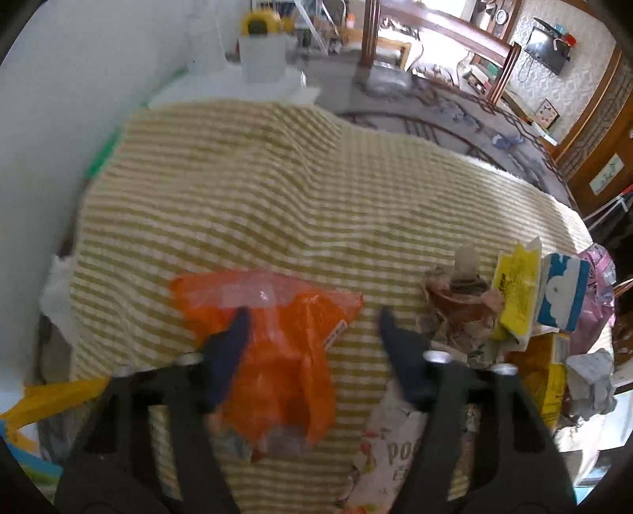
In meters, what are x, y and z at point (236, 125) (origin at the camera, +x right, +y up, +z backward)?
(-0.068, 0.107, -0.186)

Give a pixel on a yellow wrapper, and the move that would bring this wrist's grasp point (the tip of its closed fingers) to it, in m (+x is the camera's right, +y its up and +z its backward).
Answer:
[516, 292], offset (0.155, 0.000, -0.006)

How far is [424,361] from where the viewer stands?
0.243 feet

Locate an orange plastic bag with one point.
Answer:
(276, 348)

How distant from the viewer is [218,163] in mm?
180

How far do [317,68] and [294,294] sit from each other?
0.427 meters

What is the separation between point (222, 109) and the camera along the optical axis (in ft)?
0.601

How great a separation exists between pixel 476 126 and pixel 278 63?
35.6 centimetres

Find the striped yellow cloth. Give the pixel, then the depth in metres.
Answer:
[276,197], 0.181 metres

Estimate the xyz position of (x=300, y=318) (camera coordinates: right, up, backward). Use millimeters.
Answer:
(-7, -35, -119)

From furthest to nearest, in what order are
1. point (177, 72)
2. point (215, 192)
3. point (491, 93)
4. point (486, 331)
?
point (491, 93) → point (177, 72) → point (215, 192) → point (486, 331)

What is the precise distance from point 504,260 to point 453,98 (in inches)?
15.76

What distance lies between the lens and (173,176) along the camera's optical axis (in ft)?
0.553

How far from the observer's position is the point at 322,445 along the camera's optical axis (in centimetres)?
12.4

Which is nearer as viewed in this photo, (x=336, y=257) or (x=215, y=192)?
(x=215, y=192)

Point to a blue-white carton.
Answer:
(563, 292)

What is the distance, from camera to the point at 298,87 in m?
0.267

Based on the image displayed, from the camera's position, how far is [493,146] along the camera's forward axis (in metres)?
0.310

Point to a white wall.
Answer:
[59, 118]

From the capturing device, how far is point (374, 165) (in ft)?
0.780

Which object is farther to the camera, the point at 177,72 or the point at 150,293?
the point at 177,72

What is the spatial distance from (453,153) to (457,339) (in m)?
0.252
